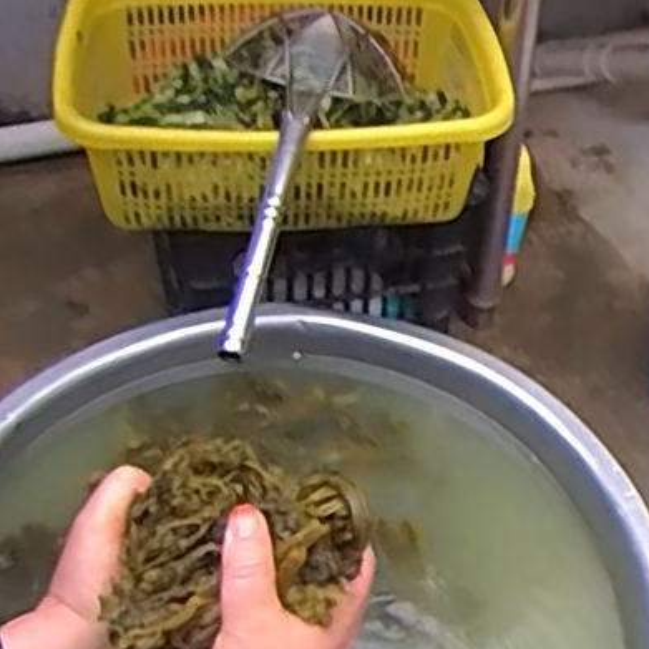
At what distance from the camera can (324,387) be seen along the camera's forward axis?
1.068 m

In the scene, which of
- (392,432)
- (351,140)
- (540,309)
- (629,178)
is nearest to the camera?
(351,140)

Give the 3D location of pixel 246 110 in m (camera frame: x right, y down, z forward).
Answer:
(-0.079, -0.218, 1.008)

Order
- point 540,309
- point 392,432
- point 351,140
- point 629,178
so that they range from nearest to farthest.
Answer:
point 351,140 → point 392,432 → point 540,309 → point 629,178

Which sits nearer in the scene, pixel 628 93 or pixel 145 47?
pixel 145 47

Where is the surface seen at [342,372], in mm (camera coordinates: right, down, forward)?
(20, 52, 1077)

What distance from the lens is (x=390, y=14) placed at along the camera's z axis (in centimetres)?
106.6

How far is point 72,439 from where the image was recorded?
3.201 feet

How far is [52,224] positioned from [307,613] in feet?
3.423

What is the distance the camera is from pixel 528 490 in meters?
0.966

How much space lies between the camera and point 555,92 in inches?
64.73

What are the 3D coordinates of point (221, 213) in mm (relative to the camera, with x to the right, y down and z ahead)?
(-100, -108, 967)

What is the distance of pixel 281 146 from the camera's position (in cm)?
85.3

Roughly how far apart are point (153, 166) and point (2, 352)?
467 millimetres

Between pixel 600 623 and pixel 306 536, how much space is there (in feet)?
1.656

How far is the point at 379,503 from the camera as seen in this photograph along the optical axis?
0.964 meters

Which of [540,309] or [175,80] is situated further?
[540,309]

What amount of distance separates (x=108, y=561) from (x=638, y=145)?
1.281m

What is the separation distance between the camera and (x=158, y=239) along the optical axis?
134.4 cm

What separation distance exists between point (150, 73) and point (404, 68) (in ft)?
0.936

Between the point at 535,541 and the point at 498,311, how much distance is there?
403 millimetres

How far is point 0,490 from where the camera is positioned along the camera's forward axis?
0.937 meters

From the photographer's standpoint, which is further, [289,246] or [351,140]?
[289,246]
